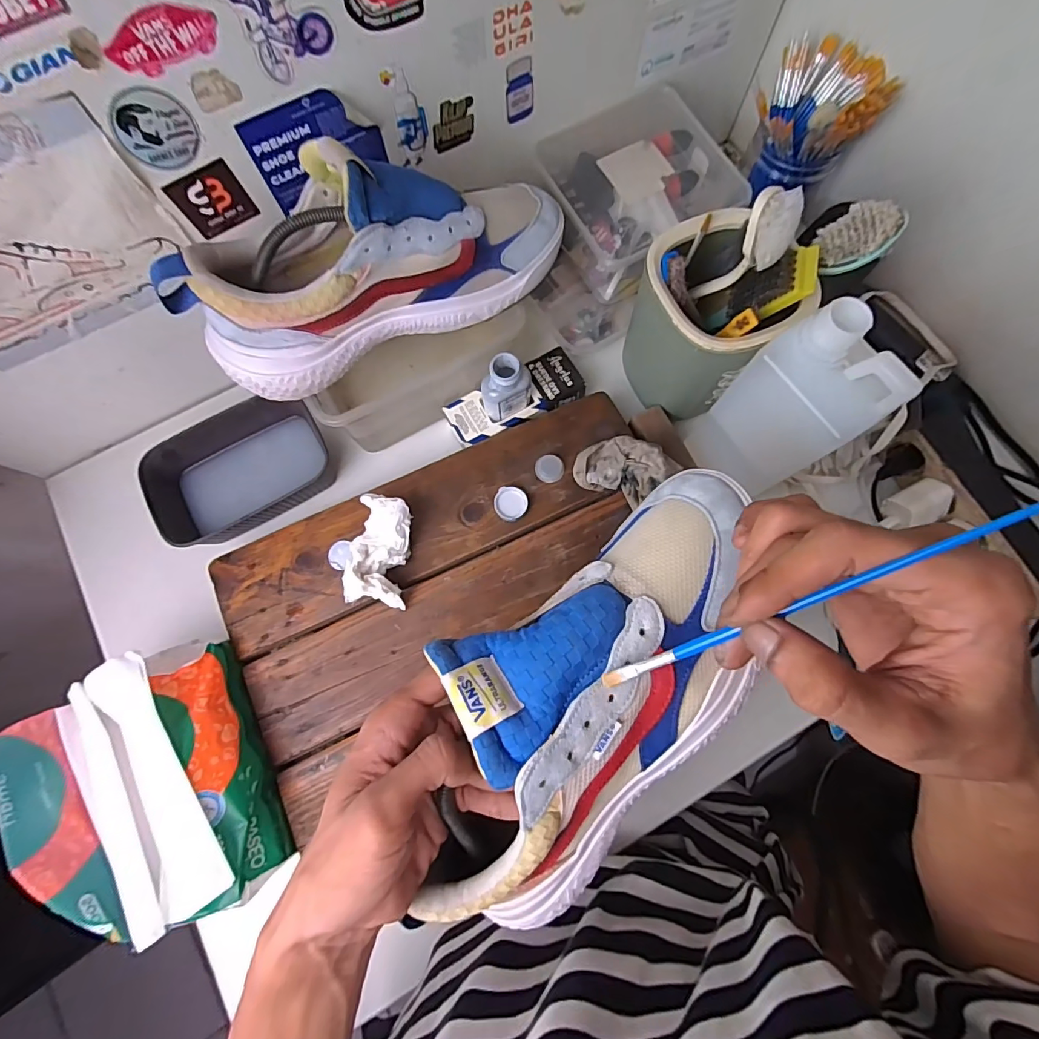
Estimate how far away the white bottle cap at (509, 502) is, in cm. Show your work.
Edges: (511, 486), (511, 522)
Real size parallel to the image plane ≈ 3.4 cm
Size in the image = 522 - 486 = 36 px
Focal length ≈ 470 px
Distance = focal length × real size / size in the image = 470 × 3.4 / 36 = 44.4 cm
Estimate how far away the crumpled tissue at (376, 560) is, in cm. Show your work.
Edges: (385, 496), (371, 599)
Real size parallel to the image plane ≈ 9.1 cm
Size in the image = √((385 - 371)² + (599 - 496)²) = 104 px
Distance = focal length × real size / size in the image = 470 × 9.1 / 104 = 41.1 cm
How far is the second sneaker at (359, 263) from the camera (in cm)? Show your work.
Edges: (205, 344), (551, 195)
Real size parallel to the image plane ≈ 28.1 cm
Size in the image = √((551 - 205)² + (344 - 195)²) = 377 px
Distance = focal length × real size / size in the image = 470 × 28.1 / 377 = 35.0 cm
